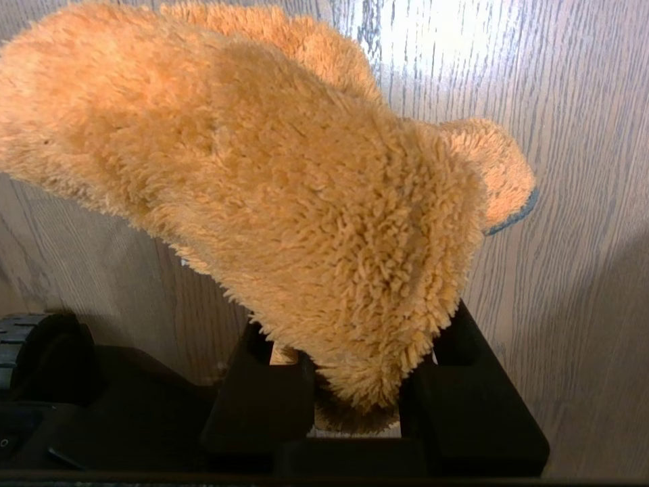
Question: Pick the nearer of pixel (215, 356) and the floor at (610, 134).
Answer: floor at (610, 134)

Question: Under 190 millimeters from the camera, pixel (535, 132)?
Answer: no

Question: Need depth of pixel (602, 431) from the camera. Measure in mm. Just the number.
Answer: 595

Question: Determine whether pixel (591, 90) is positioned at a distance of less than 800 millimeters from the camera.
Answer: yes

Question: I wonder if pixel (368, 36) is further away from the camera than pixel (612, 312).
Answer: no

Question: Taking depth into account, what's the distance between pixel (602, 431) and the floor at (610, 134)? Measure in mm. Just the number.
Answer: 411

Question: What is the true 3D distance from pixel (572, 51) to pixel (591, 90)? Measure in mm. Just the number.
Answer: 42

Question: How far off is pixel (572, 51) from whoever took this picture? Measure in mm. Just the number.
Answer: 396

